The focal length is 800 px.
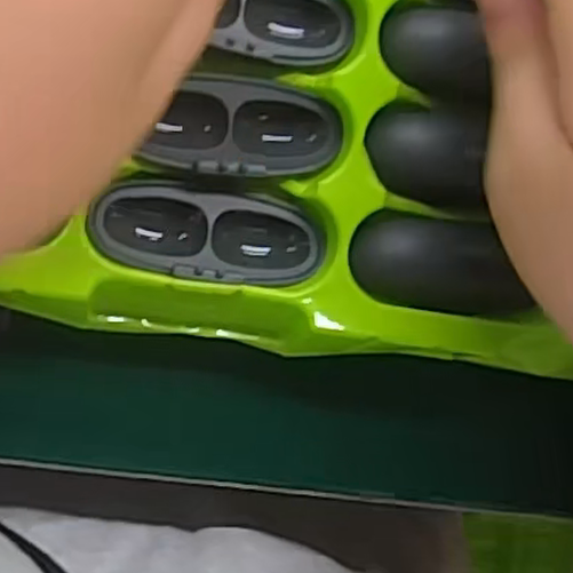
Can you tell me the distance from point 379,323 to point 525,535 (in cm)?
21.5

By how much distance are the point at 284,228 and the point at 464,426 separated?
10.8 cm

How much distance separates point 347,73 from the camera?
8.74 inches

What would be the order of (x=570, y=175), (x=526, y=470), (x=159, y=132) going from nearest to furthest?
(x=570, y=175) < (x=159, y=132) < (x=526, y=470)

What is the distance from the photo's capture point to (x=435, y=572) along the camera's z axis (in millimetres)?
447

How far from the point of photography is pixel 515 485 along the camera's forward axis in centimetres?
29.3

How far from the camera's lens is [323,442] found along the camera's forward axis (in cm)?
30.8

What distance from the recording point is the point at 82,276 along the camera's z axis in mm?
212

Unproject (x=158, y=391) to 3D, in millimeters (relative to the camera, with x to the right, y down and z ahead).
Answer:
(-48, 38, 302)

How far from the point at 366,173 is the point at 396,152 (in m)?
0.023

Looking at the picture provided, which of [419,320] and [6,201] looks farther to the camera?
[419,320]

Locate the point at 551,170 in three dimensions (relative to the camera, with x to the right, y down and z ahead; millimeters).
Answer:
(57, -26, 177)

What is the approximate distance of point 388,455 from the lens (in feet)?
1.002

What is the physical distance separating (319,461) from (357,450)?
1.5 centimetres

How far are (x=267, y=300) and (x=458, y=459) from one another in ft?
0.369

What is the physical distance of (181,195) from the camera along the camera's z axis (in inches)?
8.92

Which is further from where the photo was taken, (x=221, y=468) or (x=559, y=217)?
(x=221, y=468)

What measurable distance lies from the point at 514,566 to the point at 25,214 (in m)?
0.345

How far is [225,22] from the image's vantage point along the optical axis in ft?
0.720

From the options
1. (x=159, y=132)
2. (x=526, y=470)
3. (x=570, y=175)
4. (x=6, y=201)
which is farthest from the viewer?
(x=526, y=470)

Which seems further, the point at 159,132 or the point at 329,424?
the point at 329,424

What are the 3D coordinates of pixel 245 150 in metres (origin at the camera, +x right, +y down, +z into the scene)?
(-0.012, -0.039, 0.223)

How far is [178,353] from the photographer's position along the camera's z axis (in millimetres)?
301
